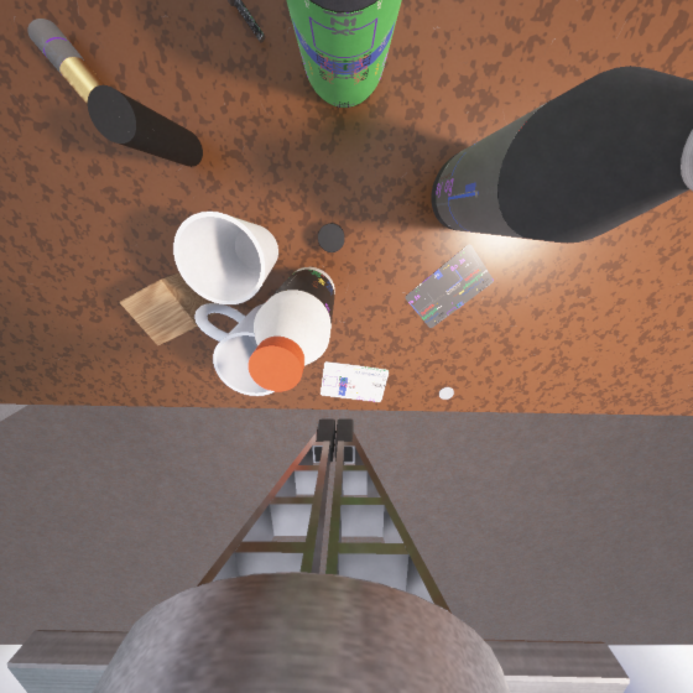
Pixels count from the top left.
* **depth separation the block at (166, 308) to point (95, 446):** 131.9cm
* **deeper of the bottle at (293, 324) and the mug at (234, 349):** the mug
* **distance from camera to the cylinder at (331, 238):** 24.8cm
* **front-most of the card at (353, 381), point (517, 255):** point (517, 255)
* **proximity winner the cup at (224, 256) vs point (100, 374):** the cup at (224, 256)
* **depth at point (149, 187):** 24.6cm
